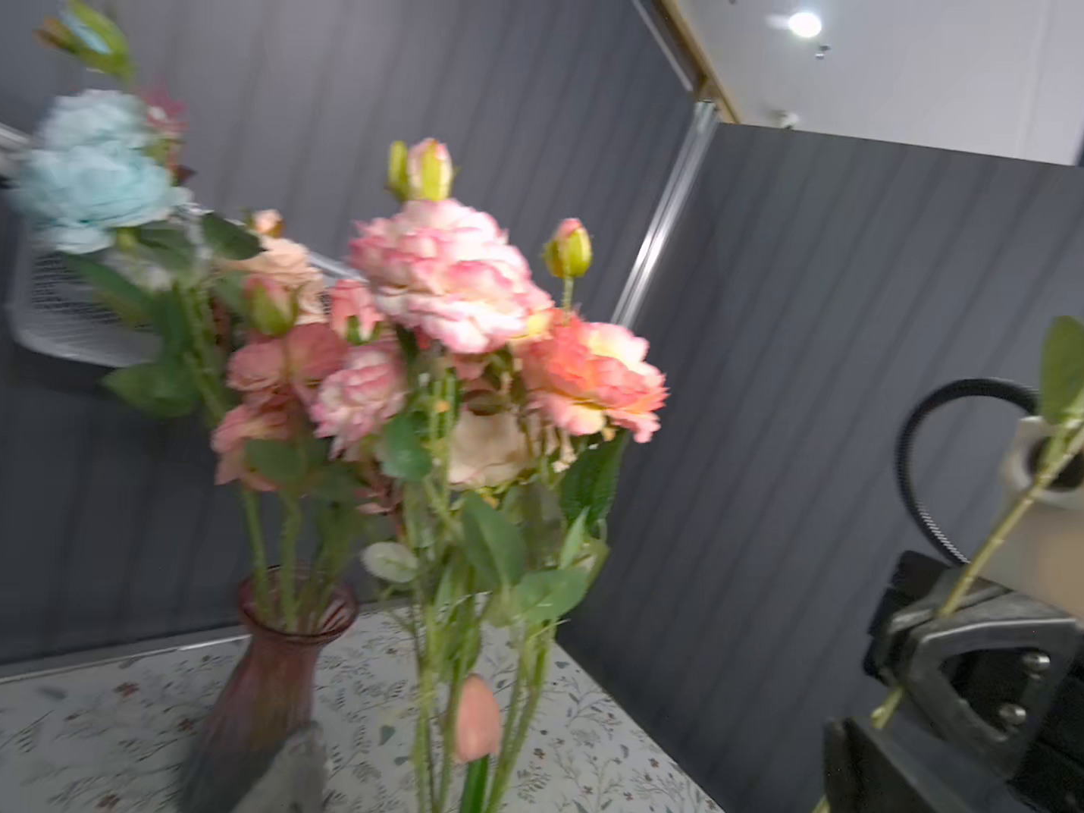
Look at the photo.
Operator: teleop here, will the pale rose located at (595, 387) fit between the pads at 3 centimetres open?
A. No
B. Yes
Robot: A
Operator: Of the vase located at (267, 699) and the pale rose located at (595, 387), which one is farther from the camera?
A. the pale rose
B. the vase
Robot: B
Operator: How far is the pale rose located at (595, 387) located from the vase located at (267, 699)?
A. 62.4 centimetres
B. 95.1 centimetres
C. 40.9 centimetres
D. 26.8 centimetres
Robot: C
